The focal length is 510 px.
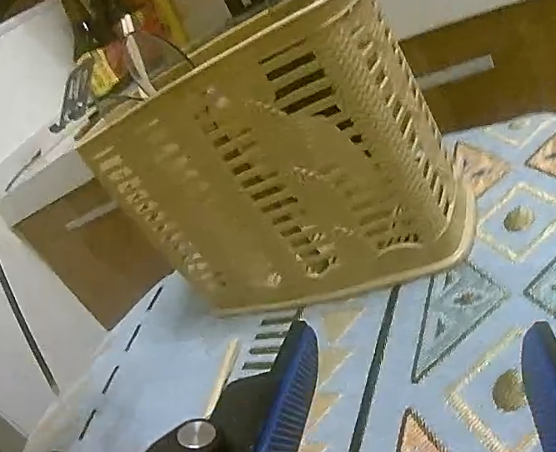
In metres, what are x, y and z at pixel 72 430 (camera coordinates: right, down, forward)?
(-0.167, 0.152, 0.352)

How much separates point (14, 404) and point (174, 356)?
0.557 meters

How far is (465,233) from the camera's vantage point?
25.2 centimetres

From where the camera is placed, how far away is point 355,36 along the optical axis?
197 millimetres

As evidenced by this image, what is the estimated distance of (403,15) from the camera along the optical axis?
0.383 meters

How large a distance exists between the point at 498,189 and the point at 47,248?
2.417ft

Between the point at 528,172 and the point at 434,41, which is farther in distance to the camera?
the point at 434,41

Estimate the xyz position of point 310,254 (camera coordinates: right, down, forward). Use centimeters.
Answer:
(1.7, 1.5, 27.0)

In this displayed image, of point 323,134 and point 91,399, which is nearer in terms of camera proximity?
point 323,134

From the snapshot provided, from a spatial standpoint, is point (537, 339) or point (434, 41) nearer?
point (537, 339)

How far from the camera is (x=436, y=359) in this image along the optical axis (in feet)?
0.687

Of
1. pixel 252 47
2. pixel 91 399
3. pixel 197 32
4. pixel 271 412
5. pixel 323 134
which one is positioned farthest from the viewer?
pixel 197 32

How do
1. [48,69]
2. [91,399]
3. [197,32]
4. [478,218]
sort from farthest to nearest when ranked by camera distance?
1. [197,32]
2. [48,69]
3. [91,399]
4. [478,218]

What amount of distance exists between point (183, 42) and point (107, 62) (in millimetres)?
253

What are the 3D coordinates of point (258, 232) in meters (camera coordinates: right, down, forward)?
(-0.010, 0.003, 0.272)

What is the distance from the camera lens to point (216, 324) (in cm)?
33.9

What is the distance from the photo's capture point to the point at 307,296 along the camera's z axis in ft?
0.961

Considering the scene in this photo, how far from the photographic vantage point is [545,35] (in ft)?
1.174

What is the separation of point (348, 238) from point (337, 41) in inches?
4.02

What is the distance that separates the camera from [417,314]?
237 millimetres

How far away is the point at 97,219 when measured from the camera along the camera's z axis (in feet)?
2.288

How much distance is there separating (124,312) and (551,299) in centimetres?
75.4

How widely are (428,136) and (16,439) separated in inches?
32.55
